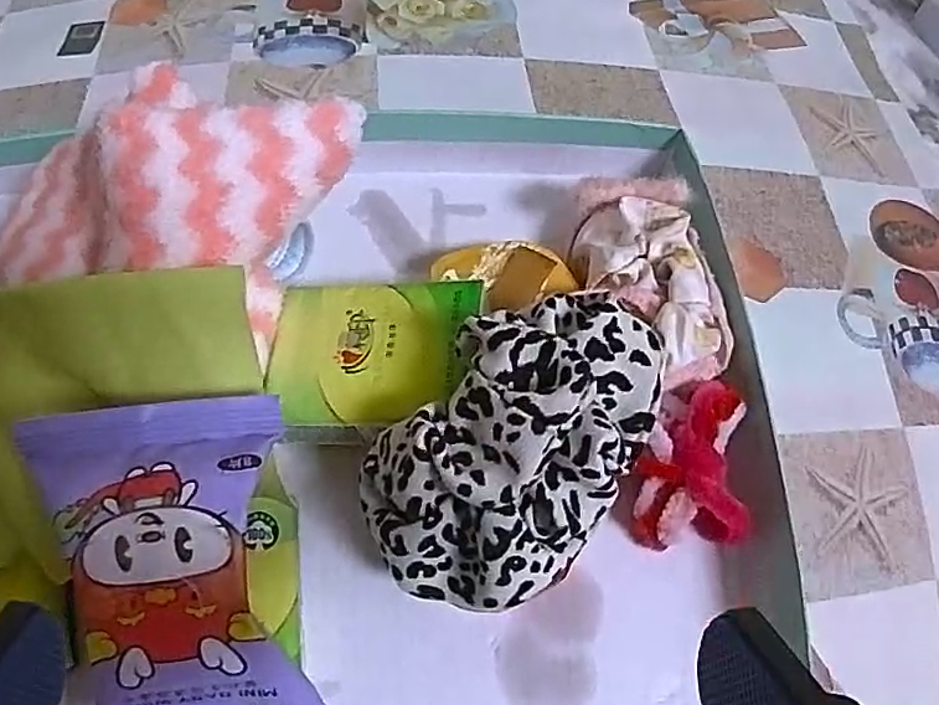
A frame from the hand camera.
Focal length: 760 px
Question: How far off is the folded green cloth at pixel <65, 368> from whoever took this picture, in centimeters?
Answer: 18.4

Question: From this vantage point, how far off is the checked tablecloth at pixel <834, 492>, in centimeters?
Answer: 23.2

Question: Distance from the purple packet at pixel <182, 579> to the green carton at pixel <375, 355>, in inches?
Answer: 3.5

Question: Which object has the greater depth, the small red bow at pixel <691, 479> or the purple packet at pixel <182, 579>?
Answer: small red bow

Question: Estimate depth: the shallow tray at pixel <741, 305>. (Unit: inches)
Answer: 9.0

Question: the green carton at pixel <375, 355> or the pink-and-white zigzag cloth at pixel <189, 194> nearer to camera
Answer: pink-and-white zigzag cloth

